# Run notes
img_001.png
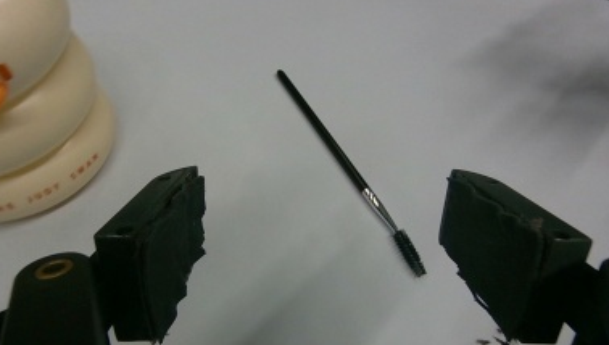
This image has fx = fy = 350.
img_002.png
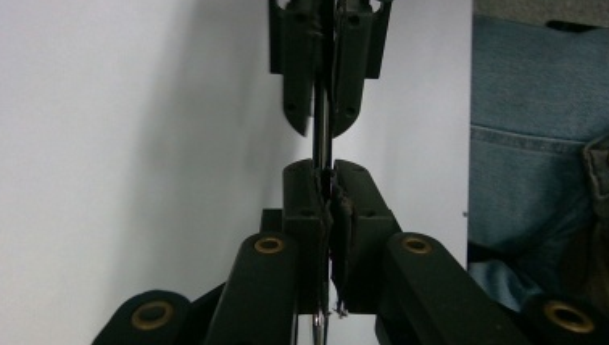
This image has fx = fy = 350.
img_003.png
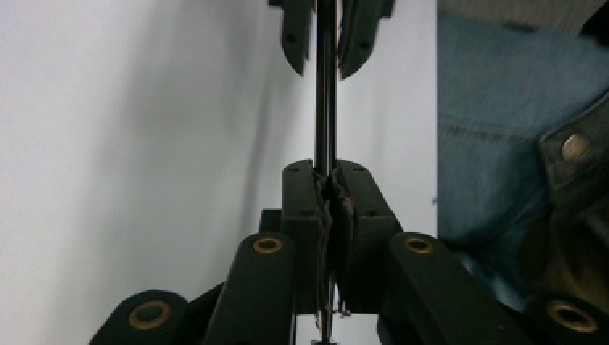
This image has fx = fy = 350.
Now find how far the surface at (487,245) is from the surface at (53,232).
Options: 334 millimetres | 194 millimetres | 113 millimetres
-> 334 millimetres
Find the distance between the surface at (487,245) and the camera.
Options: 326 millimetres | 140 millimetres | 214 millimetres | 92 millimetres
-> 326 millimetres
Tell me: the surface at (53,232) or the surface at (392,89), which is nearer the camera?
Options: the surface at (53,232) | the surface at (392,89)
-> the surface at (53,232)
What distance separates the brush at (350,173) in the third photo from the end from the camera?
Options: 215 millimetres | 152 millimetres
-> 215 millimetres
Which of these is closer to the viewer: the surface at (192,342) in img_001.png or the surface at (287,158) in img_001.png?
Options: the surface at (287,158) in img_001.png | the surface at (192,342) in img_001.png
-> the surface at (192,342) in img_001.png
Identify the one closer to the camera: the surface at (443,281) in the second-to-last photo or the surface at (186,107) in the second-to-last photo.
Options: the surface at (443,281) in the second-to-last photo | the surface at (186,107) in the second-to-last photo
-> the surface at (443,281) in the second-to-last photo
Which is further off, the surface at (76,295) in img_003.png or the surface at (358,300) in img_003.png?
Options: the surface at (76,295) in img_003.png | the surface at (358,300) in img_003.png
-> the surface at (76,295) in img_003.png
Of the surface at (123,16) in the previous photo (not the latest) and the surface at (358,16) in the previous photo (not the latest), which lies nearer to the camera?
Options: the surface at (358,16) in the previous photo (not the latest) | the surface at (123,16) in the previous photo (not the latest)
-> the surface at (358,16) in the previous photo (not the latest)
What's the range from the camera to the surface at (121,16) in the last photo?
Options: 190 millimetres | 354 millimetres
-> 190 millimetres
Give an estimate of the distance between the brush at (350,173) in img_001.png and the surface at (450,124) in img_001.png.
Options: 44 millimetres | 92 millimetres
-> 92 millimetres
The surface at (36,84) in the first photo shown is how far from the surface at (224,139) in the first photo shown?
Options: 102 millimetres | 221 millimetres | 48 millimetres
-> 102 millimetres
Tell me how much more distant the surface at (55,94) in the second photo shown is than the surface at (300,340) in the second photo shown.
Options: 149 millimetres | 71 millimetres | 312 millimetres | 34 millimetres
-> 34 millimetres
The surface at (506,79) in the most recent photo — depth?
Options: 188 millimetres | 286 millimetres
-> 286 millimetres
